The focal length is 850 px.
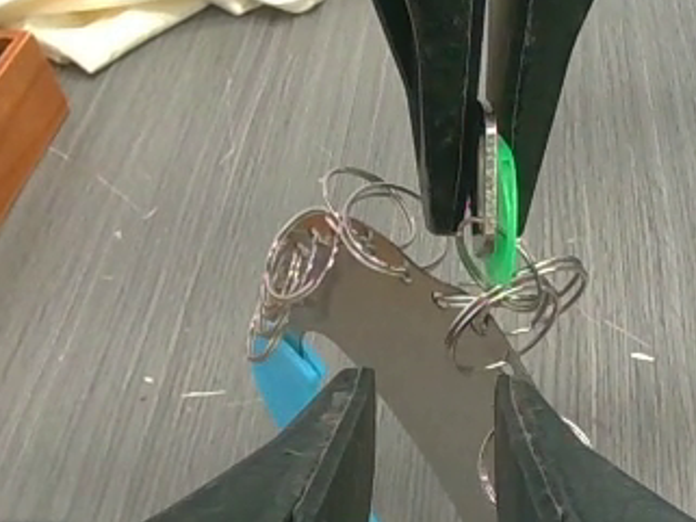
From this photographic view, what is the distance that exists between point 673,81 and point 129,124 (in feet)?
0.922

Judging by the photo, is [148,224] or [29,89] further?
[29,89]

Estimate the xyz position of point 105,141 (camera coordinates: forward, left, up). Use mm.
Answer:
(452, 123, 61)

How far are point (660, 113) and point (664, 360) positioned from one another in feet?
0.484

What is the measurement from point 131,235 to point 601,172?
0.716 ft

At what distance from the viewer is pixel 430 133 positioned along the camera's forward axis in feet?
0.454

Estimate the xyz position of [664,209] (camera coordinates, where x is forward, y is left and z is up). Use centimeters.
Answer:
(36.3, -13.9, 2.3)

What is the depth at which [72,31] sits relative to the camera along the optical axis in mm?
494

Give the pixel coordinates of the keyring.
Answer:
(324, 256)

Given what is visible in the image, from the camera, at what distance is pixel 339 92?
1.483 feet

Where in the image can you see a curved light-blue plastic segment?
(282, 382)

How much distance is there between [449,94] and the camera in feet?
0.437

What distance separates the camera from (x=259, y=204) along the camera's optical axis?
1.328 feet

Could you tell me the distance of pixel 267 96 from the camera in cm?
45.8

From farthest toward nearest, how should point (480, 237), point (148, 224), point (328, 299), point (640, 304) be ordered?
1. point (148, 224)
2. point (640, 304)
3. point (328, 299)
4. point (480, 237)

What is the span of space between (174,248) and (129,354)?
0.191 ft

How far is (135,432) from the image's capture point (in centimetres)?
33.2

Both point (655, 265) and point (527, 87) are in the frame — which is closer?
point (527, 87)

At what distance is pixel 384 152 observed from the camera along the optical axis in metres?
0.415
